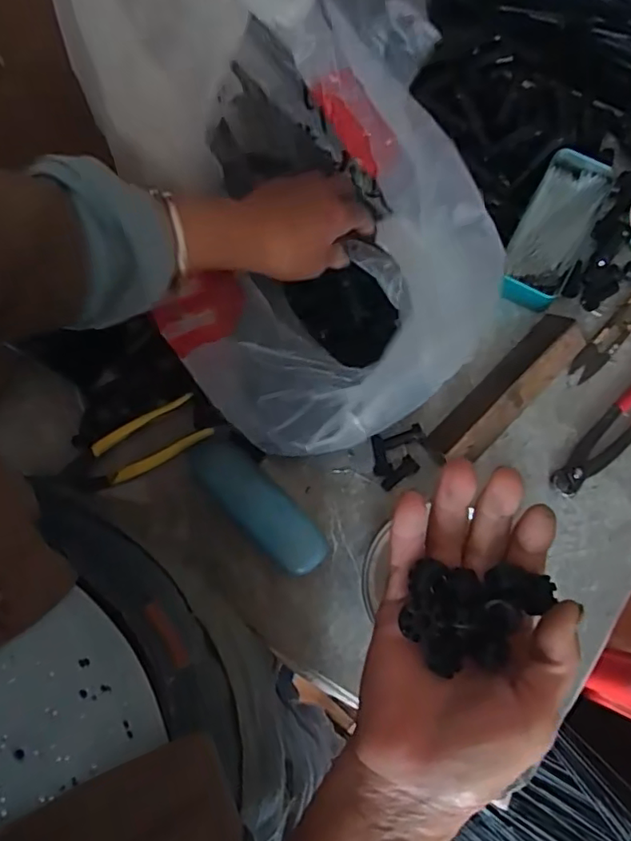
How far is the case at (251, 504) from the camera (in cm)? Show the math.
Edge pixels: (200, 444), (317, 568)
Physical size ~ 15.6 cm
Size in the image = sqrt((317 - 200)**2 + (568 - 444)**2) = 170 px
Focal length ~ 590 px
Depth = focal length * physical size / size in the image = 590 * 15.6 / 170 = 54.1 cm
